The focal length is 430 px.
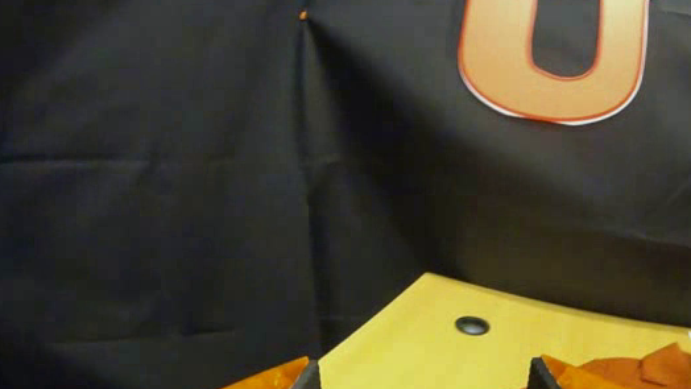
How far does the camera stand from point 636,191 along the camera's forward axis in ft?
1.587

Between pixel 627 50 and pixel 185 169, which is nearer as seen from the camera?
pixel 627 50

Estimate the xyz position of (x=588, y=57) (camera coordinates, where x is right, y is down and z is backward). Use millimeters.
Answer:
(328, -221, -484)

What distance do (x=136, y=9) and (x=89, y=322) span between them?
0.612 metres

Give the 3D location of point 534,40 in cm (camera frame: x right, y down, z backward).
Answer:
(26.0, -25.4, -51.9)

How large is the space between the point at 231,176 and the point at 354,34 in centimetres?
33.2

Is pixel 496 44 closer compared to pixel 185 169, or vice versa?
pixel 496 44

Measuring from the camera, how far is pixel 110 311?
0.656m

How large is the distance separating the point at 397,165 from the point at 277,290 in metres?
0.340

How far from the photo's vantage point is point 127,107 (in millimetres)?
621

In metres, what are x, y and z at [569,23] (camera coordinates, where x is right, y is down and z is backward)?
(0.303, -0.280, -0.488)

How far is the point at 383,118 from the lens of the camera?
2.180 feet

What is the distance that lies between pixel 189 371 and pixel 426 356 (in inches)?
19.16

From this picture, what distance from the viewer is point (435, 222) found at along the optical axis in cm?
69.6

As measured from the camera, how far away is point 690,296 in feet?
1.567

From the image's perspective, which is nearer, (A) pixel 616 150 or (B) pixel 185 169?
(A) pixel 616 150

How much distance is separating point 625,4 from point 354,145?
0.504 m

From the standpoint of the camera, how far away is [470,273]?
0.710 m

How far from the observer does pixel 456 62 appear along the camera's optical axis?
23.02 inches

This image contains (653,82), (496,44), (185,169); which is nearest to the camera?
(653,82)

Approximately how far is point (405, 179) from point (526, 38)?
12.60 inches

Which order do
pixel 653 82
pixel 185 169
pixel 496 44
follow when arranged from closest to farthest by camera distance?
1. pixel 653 82
2. pixel 496 44
3. pixel 185 169

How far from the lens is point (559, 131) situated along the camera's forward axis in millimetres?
527
